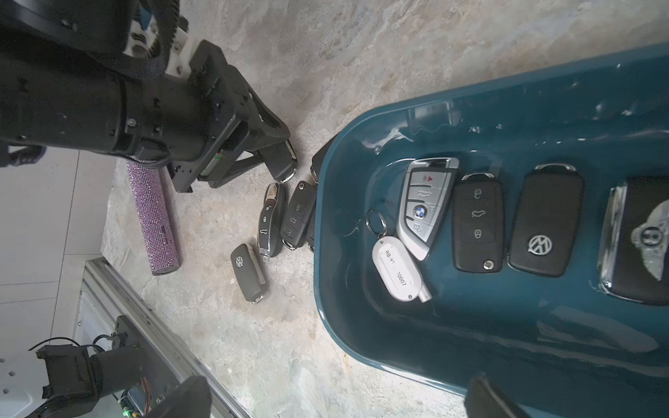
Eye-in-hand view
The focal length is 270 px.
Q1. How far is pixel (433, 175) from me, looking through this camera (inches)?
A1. Approximately 8.5 in.

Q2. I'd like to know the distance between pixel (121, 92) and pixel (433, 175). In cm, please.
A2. Approximately 22.7 cm.

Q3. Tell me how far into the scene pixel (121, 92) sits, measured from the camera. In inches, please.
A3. Approximately 7.2 in.

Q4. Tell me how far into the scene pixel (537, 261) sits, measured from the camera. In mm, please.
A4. Approximately 172 mm.

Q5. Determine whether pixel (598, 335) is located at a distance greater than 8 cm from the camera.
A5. Yes.

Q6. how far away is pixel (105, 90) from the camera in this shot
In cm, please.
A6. Approximately 17.4 cm.

